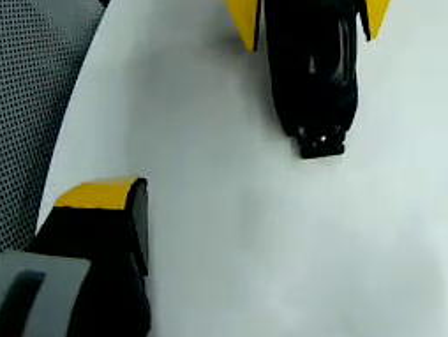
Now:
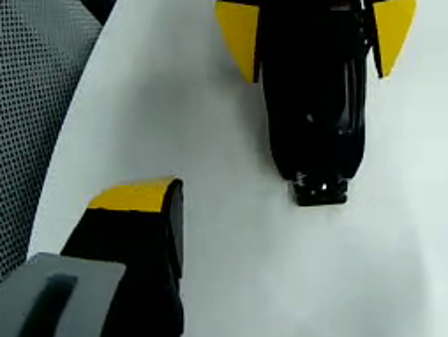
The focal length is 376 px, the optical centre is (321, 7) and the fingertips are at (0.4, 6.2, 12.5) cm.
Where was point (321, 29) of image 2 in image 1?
out of view
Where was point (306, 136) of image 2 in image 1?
[306, 90]
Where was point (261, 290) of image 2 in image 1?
[261, 254]
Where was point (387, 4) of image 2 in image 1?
out of view
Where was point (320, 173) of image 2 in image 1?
[319, 125]
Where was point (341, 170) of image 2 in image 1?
[338, 121]
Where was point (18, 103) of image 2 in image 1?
[24, 85]
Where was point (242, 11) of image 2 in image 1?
out of view
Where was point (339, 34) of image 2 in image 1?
out of view
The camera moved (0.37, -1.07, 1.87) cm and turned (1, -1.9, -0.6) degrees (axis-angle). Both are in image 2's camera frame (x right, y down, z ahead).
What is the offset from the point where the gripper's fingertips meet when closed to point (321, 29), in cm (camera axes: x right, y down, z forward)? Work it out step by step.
Match in image 1: out of view, so can't triangulate
Estimated depth: about 14.9 cm
Right of the camera = (x - centre x) * depth / focal length = (321 - 321) * 14.9 / 376 = 0.0 cm
Down from the camera = (y - centre y) * depth / focal length = (29 - 7) * 14.9 / 376 = 0.9 cm
From the fingertips = (right, down, depth) - fingertips = (0.0, 0.9, 14.9) - (0.4, 6.2, 12.5) = (-0.4, -5.3, 2.4) cm
Between the fingers? no
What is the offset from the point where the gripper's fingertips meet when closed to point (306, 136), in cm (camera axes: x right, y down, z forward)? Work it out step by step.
Match in image 1: (306, 90)
Lens distortion: too large to triangulate
Estimated depth: about 15.0 cm
Right of the camera: about -0.6 cm
Down from the camera: about 5.4 cm
From the fingertips = (right, down, depth) - fingertips = (-0.6, 5.4, 15.0) - (0.4, 6.2, 12.5) = (-1.0, -0.8, 2.5) cm
Between the fingers? no
